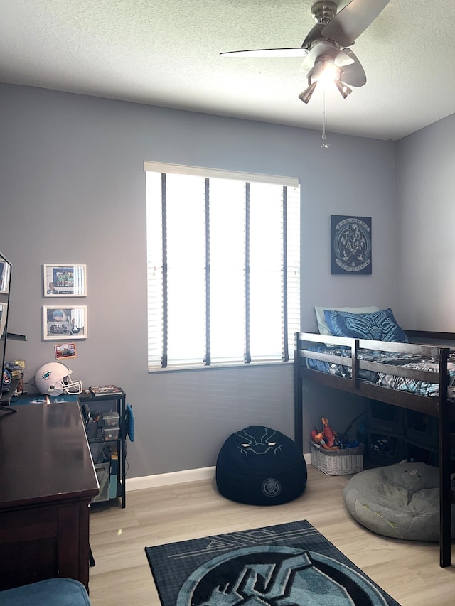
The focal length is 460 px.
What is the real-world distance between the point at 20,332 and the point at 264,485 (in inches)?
70.7

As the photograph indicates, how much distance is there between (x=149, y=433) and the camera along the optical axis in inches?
125

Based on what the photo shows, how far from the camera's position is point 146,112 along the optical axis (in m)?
3.19

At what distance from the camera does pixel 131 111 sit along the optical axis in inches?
124

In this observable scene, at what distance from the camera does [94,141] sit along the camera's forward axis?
3072 mm

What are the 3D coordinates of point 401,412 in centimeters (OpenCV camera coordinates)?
(129, 81, 340)

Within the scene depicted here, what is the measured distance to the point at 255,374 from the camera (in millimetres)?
3490

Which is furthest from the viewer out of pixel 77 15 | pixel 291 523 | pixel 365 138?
pixel 365 138

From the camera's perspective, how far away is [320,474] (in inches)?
134

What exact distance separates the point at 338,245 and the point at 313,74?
5.97 feet

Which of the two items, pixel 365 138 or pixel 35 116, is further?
pixel 365 138

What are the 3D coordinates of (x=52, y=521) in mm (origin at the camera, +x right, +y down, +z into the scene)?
(-410, 513, 1079)

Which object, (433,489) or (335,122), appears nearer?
(433,489)

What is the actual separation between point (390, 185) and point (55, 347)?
299 centimetres

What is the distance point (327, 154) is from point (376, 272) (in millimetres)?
1061

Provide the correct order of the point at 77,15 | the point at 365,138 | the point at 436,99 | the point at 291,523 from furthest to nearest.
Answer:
1. the point at 365,138
2. the point at 436,99
3. the point at 291,523
4. the point at 77,15

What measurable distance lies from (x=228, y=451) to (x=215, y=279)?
1.22 m

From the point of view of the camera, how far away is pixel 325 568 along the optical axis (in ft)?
7.04

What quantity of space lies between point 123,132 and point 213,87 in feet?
2.26

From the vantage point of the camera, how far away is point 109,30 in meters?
2.29

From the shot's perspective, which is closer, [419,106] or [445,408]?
[445,408]

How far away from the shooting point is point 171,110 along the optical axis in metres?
3.25

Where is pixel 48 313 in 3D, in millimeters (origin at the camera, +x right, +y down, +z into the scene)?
(-1144, 68, 2939)
